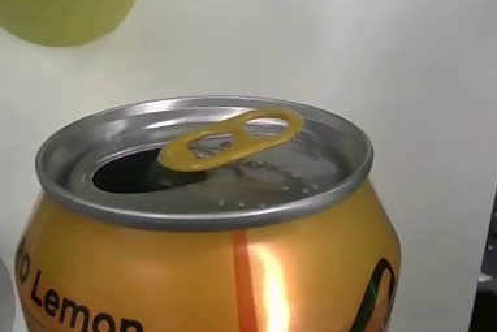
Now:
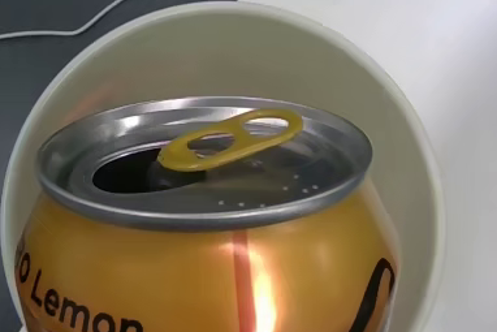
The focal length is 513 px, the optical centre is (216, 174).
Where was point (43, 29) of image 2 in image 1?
out of view
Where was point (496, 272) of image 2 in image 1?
out of view
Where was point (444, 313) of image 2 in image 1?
[283, 10]
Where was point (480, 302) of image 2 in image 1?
out of view
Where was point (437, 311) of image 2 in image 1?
[277, 10]
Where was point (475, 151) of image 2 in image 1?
out of view
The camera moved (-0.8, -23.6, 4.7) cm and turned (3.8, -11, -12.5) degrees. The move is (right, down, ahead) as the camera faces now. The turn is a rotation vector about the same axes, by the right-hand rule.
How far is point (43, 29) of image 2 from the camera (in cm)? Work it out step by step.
Match in image 1: out of view, so can't triangulate
Depth by eye ≈ 131.3 cm
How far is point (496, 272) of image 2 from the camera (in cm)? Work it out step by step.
Match in image 1: out of view, so can't triangulate
Depth by eye ≈ 48.4 cm
